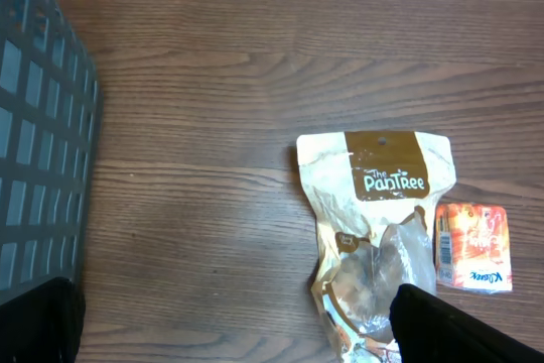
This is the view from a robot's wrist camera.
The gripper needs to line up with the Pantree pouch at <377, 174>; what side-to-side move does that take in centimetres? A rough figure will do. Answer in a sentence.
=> Lining my fingers up with the Pantree pouch at <377, 174> takes a sideways move of 12cm to the right.
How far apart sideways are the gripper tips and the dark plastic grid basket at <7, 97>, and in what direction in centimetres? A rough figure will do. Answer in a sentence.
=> The left/right displacement of the dark plastic grid basket at <7, 97> relative to the tool tip is 12cm to the left.
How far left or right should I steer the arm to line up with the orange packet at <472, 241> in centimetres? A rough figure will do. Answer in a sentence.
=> The left/right displacement of the orange packet at <472, 241> relative to the tool tip is 21cm to the right.
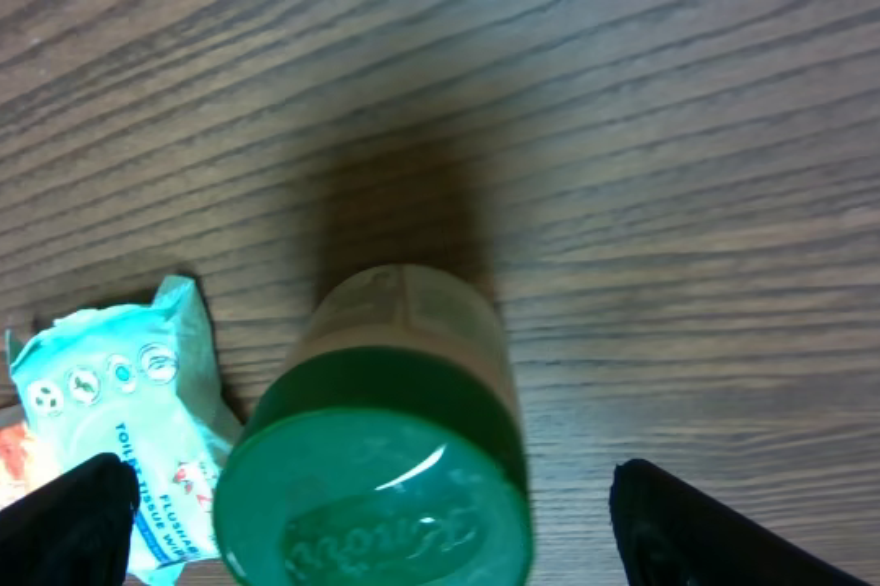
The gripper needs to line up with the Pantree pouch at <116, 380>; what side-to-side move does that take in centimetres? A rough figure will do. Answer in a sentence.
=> Lining my fingers up with the Pantree pouch at <116, 380> takes a sideways move of 9cm to the left.
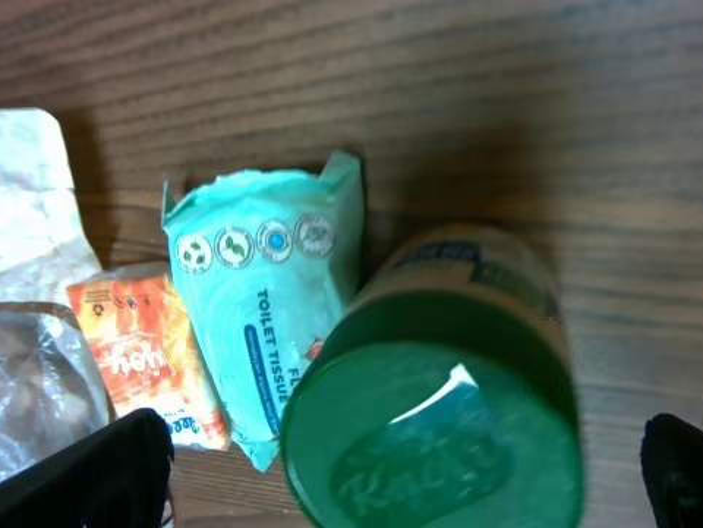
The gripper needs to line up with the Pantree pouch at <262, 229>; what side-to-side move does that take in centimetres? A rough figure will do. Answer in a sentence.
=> Lining my fingers up with the Pantree pouch at <262, 229> takes a sideways move of 5cm to the left.
